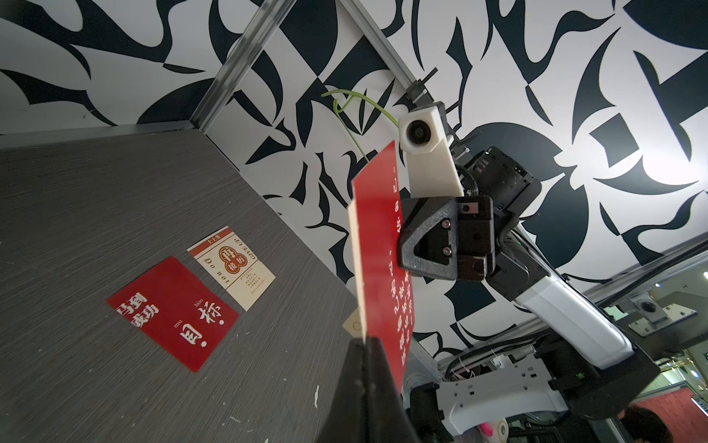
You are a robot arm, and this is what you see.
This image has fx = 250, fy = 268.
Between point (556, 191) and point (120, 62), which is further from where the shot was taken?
point (556, 191)
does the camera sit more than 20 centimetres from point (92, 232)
Yes
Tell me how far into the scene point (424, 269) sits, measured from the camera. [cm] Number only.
17.1
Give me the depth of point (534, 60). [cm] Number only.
51.0
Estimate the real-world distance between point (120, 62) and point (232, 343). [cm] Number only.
45.8
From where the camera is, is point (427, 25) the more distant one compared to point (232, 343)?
Yes
